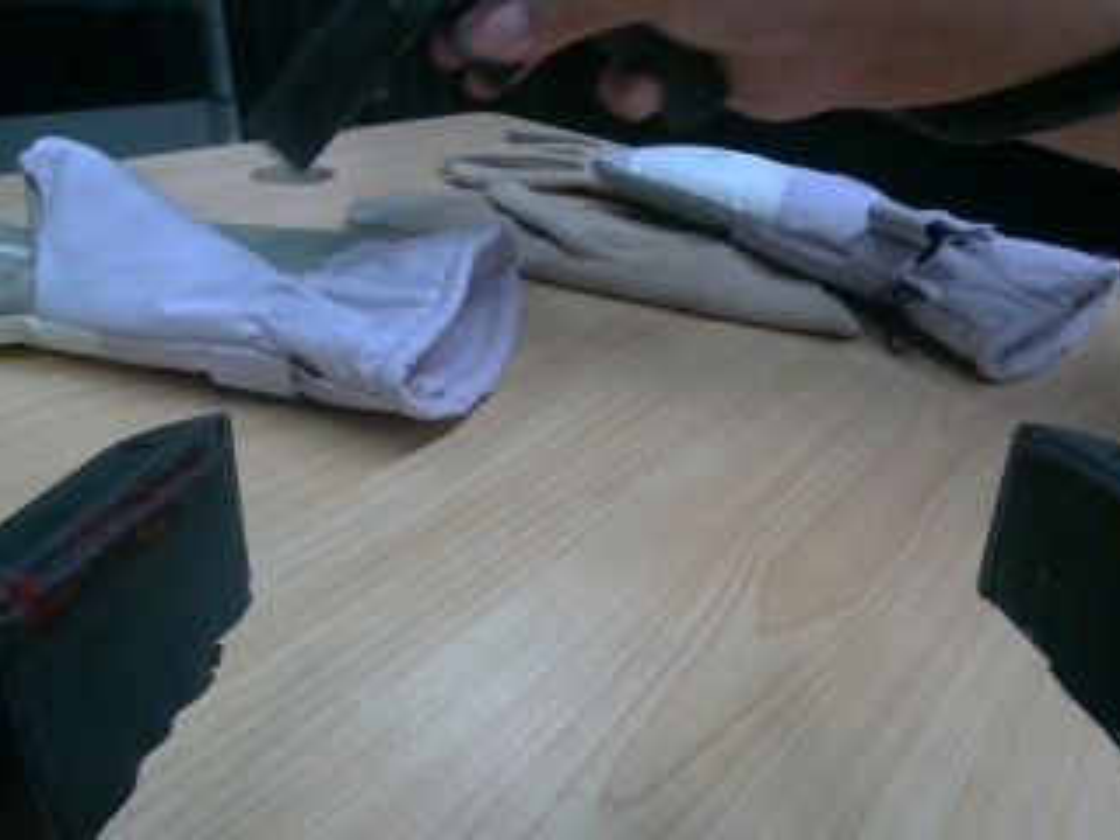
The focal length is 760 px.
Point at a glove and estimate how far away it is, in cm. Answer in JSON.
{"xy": [596, 253], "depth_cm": 34.5}
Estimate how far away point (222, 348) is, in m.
0.23
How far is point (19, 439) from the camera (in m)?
0.22
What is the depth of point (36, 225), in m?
0.26
